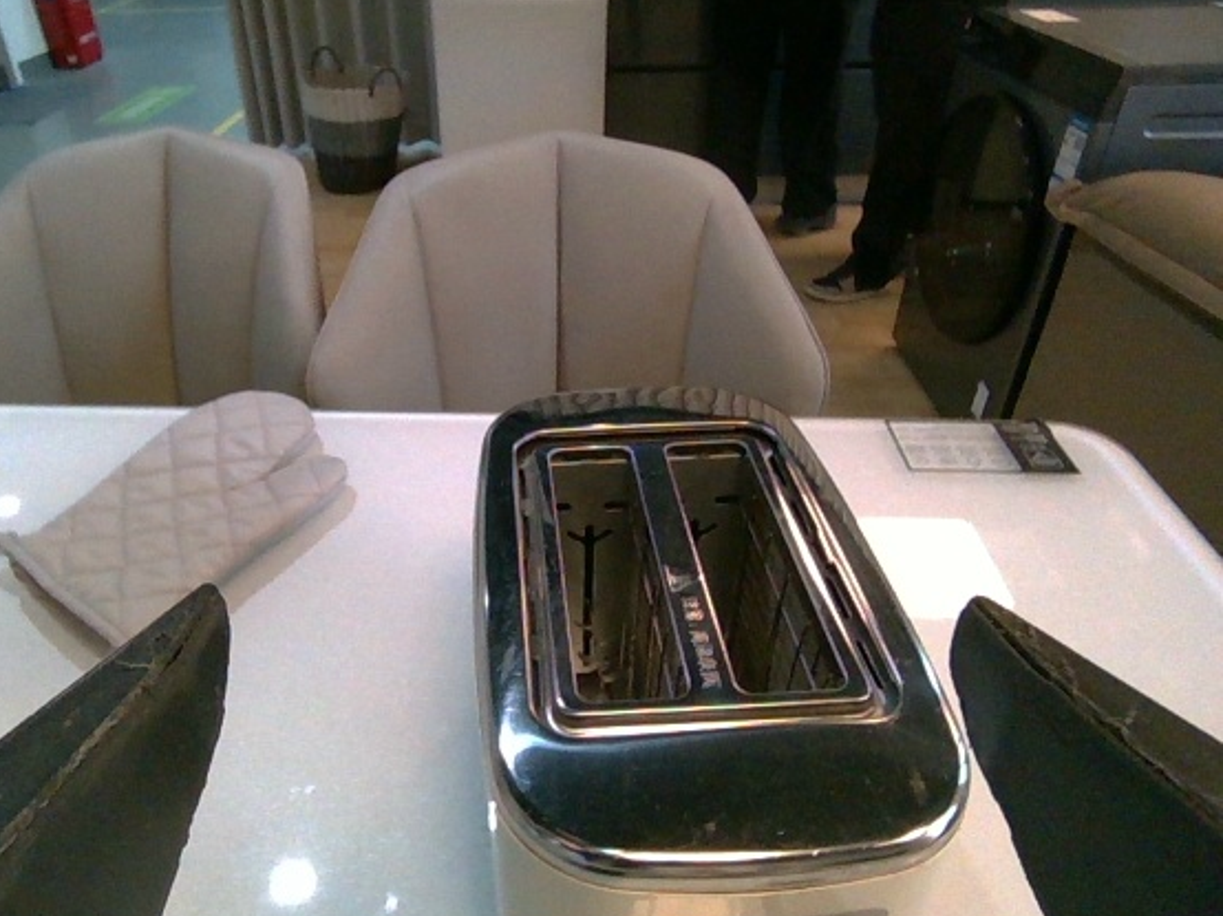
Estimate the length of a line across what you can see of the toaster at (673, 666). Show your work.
Real size ~ 15.3 cm
Endpoints: (477, 666), (930, 666)
Size in pixels = 930 - 477 = 453 px
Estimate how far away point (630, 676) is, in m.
0.436
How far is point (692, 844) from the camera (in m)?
0.247
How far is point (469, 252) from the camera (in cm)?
88.4
